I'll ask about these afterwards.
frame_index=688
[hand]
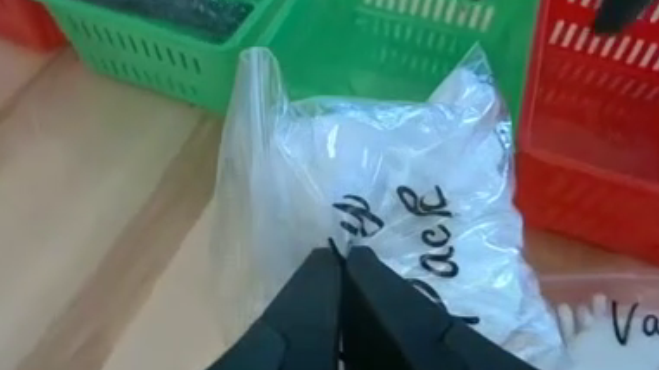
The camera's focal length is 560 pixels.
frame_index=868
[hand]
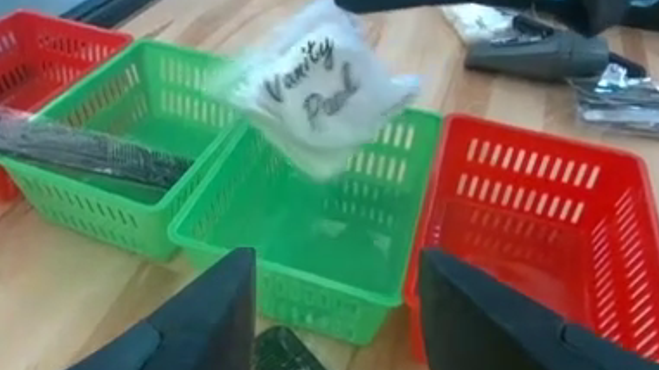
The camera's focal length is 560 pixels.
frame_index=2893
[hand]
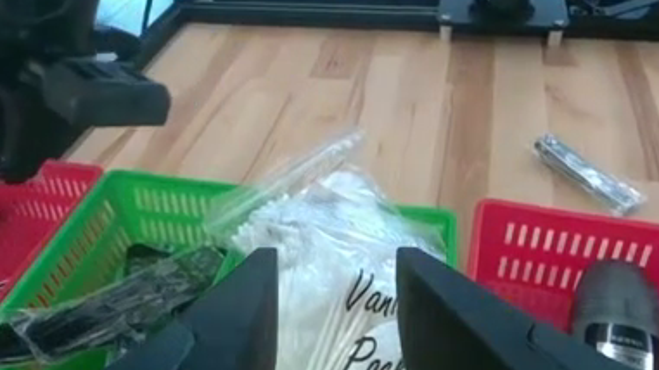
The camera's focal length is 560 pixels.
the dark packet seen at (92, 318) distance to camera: 11.7 in
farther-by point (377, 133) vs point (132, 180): 4.3 in
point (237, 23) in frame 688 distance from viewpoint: 11.8 in
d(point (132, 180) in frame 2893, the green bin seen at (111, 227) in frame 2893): 1.4 in
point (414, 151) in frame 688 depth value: 5.0 in
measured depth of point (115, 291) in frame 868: 11.8 in
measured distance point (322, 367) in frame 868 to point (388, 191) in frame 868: 5.4 in
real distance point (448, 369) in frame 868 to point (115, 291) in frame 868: 9.9 in
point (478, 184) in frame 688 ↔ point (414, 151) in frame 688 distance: 0.7 in
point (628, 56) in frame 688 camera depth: 12.5 in
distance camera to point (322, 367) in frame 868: 10.8 in
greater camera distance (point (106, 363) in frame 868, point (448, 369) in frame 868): point (448, 369) in frame 868
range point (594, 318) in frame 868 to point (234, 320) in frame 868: 10.9 in
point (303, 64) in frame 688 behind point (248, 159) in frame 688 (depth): 6.6 in
